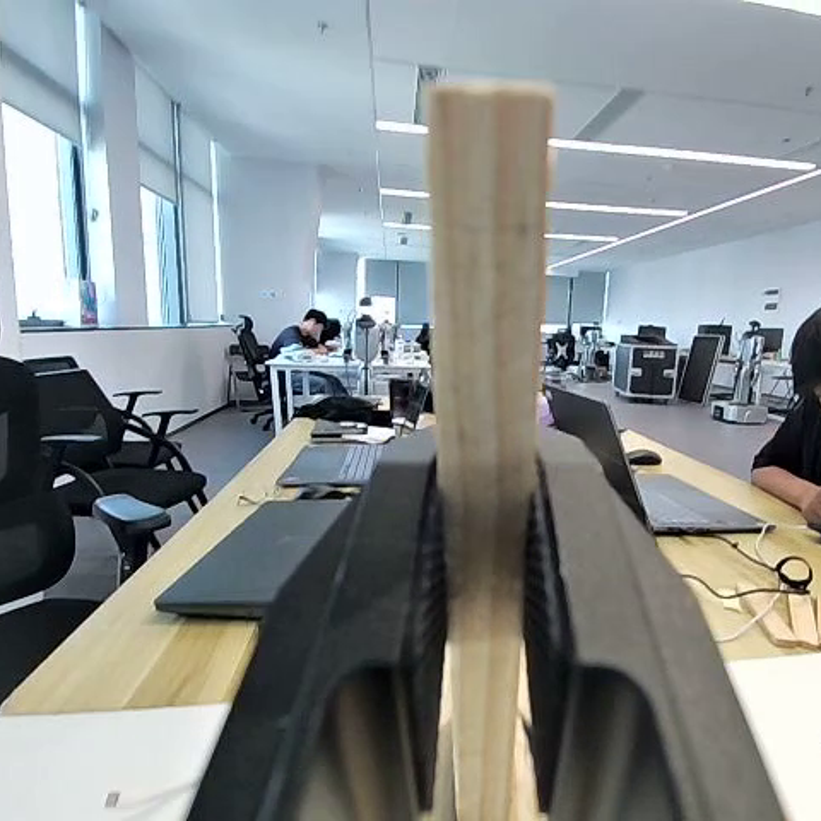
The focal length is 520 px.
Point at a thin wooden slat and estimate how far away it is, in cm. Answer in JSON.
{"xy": [488, 129], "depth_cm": 5.5}
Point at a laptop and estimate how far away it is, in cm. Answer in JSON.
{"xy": [667, 505], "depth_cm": 101.1}
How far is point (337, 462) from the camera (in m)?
1.210
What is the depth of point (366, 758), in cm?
5.5
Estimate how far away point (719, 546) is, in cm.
84.7
